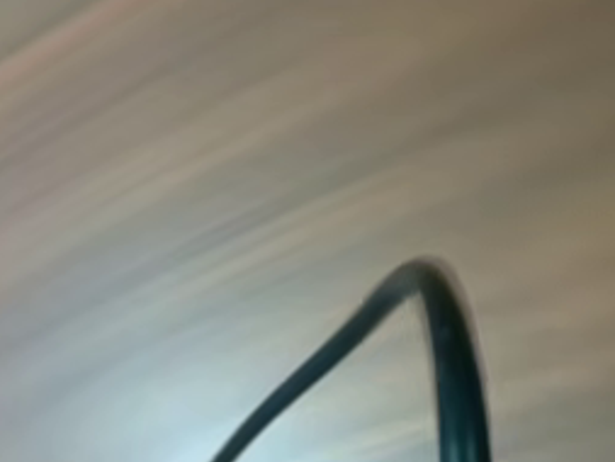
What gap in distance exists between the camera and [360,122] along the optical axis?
1.533ft

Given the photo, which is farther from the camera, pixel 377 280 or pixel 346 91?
pixel 346 91

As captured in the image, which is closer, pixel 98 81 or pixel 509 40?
pixel 509 40

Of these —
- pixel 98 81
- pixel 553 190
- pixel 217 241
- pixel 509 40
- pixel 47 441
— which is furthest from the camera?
pixel 98 81

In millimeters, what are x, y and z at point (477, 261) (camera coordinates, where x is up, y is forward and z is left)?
(-16, 401, -89)

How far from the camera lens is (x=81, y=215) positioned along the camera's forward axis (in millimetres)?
573

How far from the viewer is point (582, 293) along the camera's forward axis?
366 mm

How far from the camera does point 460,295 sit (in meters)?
0.401

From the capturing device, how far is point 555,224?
0.383 metres

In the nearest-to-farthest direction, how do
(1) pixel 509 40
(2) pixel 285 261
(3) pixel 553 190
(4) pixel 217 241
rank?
(3) pixel 553 190 < (1) pixel 509 40 < (2) pixel 285 261 < (4) pixel 217 241

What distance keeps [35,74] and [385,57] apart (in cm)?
29.7

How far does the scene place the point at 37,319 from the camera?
1.865 feet

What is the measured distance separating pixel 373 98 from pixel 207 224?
13.0 centimetres

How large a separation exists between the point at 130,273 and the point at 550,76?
0.955ft

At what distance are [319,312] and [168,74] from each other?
214 mm

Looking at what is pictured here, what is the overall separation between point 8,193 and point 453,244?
0.356 metres

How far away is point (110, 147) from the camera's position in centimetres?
57.6

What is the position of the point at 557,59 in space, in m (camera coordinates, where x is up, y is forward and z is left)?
(0.092, 0.408, -0.134)

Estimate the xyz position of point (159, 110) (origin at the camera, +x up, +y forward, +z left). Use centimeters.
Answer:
(7.9, 56.0, 9.4)

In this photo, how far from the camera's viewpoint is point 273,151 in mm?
497

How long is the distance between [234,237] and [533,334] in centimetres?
19.9

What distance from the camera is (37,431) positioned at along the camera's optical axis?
540 mm

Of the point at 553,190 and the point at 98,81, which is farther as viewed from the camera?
the point at 98,81
